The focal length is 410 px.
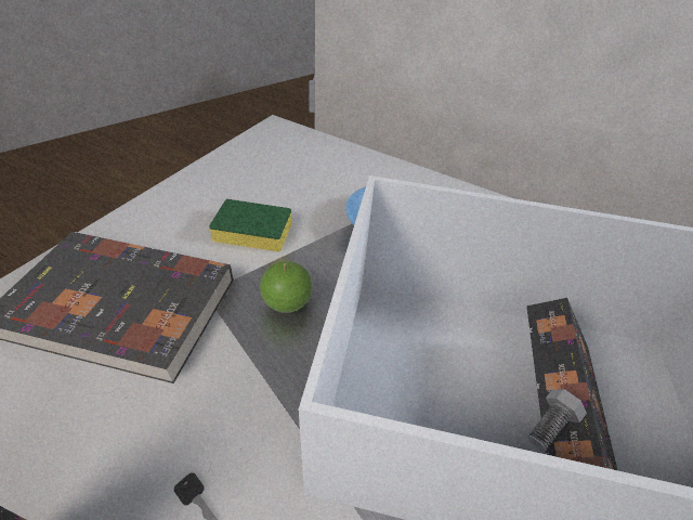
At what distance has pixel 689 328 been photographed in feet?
1.502

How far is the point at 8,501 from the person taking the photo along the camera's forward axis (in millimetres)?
357

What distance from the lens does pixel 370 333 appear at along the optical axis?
0.494 m

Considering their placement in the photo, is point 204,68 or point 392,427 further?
point 204,68

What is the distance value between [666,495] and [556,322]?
0.194m

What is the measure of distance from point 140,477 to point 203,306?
0.581 ft

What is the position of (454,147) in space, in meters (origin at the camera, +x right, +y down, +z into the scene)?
(0.236, -0.245, 0.906)

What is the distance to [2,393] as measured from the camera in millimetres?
423

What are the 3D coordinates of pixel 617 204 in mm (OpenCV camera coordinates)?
(524, -108, 801)

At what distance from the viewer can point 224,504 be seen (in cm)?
36.4

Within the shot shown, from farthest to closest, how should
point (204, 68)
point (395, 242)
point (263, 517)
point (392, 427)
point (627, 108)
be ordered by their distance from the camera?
1. point (204, 68)
2. point (627, 108)
3. point (395, 242)
4. point (263, 517)
5. point (392, 427)

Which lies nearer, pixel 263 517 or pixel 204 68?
pixel 263 517

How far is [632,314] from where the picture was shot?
482 mm

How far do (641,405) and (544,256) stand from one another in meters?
0.191

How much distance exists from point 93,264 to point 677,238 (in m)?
0.644

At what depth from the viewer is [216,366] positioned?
0.457 metres

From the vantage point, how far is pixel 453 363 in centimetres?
47.1
